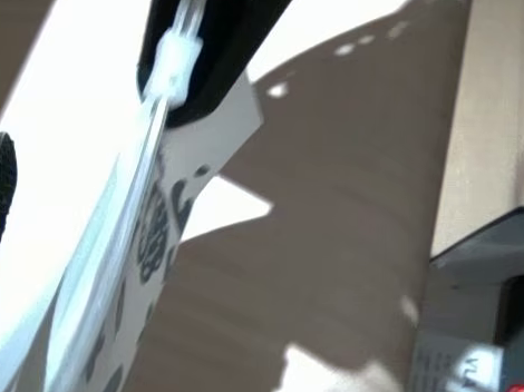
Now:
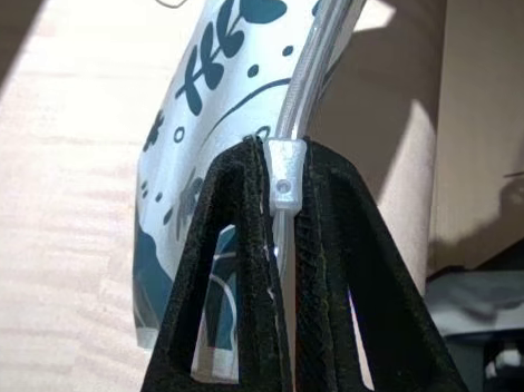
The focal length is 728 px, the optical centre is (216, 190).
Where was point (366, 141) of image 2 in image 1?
[376, 95]
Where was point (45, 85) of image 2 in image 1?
[71, 46]
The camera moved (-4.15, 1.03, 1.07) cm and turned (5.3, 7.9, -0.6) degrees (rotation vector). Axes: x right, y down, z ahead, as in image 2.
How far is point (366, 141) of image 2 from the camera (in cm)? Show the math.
In image 1: (376, 95)
Lens distortion: small
With the camera's turn undone = (376, 95) rotated by (-5.3, -7.9, 0.6) degrees = (273, 165)
Disparity in x = 273 − 366 = -93 px
Pixels from centre = 273 − 216 = 57 px
Depth = (focal length × move right − pixels from centre × move ahead) / disparity = (728 × (-4.15) − 57 × 1.07) / (-93) = (-3021.2 − 60.99) / (-93) = -3082.19 / (-93) = 33.1 cm
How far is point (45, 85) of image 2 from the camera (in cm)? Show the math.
In image 1: (71, 46)
Lens distortion: small
With the camera's turn undone = (71, 46) rotated by (-5.3, -7.9, 0.6) degrees = (-33, 109)
Disparity in x = -33 − 45 = -78 px
Pixels from centre = -33 − 216 = -249 px
Depth = (focal length × move right − pixels from centre × move ahead) / disparity = (728 × (-4.15) − (-249) × 1.07) / (-78) = (-3021.2 − (-266.43)) / (-78) = -2754.77 / (-78) = 35.3 cm
